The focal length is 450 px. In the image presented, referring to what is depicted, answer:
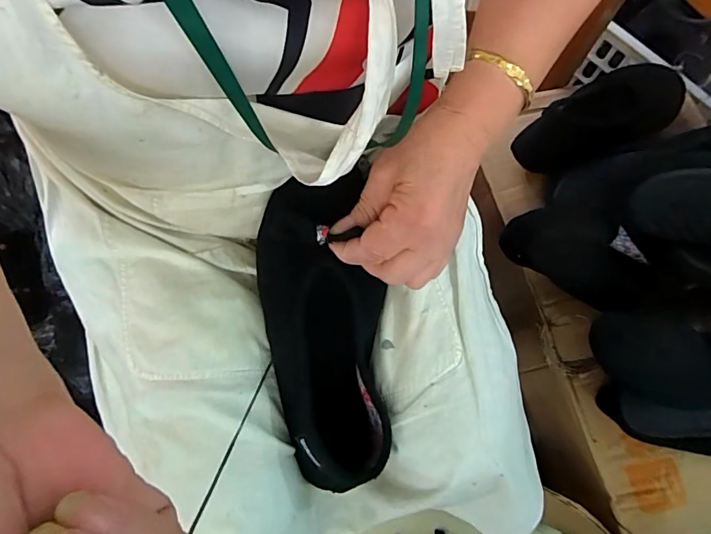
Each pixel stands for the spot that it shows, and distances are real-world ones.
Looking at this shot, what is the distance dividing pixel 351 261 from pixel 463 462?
16.6 centimetres

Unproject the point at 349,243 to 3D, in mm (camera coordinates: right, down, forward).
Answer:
(-4, -16, 308)

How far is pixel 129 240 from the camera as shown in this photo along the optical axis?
350 mm

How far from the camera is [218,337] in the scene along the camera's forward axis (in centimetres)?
34.1

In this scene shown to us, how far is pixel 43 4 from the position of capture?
0.16m

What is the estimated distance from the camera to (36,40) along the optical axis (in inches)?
6.46

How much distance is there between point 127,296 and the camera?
13.91 inches

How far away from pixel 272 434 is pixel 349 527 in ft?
0.45

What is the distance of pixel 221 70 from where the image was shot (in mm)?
200

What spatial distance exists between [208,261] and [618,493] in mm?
476

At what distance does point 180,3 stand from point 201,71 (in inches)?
1.54

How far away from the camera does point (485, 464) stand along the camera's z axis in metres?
0.32

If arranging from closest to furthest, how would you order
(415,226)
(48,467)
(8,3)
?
(48,467) < (8,3) < (415,226)

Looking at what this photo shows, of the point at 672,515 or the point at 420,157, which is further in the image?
the point at 672,515

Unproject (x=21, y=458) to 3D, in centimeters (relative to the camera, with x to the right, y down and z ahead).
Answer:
(-8.9, 5.1, 11.9)

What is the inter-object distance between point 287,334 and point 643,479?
40.8 centimetres

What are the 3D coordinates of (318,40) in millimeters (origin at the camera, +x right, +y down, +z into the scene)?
(-17, -104, 208)

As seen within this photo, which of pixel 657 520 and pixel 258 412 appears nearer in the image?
pixel 258 412

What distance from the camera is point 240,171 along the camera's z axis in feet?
0.98

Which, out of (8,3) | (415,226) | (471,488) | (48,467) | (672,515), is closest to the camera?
(48,467)

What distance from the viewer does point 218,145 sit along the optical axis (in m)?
0.26

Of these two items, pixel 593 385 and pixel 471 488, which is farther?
pixel 593 385

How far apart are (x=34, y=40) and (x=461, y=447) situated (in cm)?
32.8
